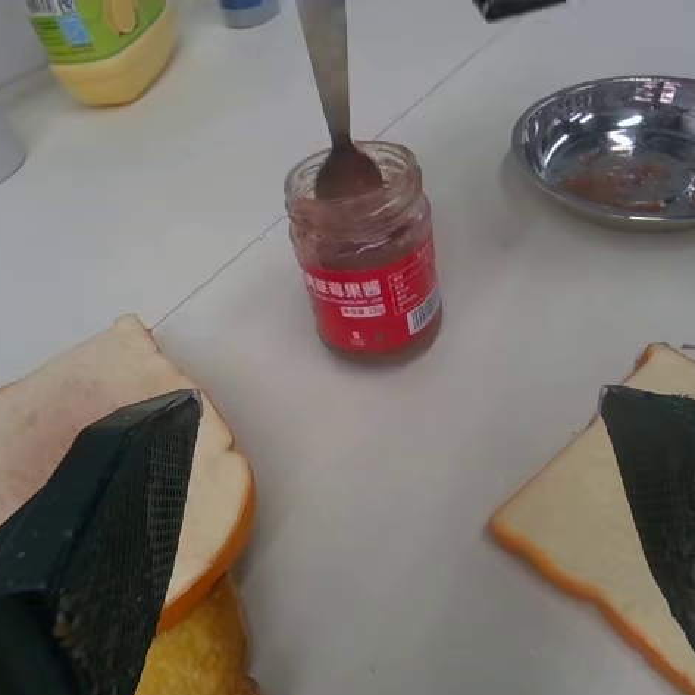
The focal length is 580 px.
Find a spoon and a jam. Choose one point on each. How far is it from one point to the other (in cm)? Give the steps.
Spoon: pixel (328, 109), depth ≈ 18.8 cm
Jam: pixel (368, 254), depth ≈ 20.8 cm
Gap across the image ≈ 4.6 cm
Depth gap = 20.8 - 18.8 = 2.0 cm
Distance = sqrt(gap across the image^2 + depth gap^2) = sqrt(4.6^2 + 2.0^2) = 5.0 cm
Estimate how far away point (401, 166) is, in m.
0.22
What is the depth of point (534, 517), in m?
0.19
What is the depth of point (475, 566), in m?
0.20
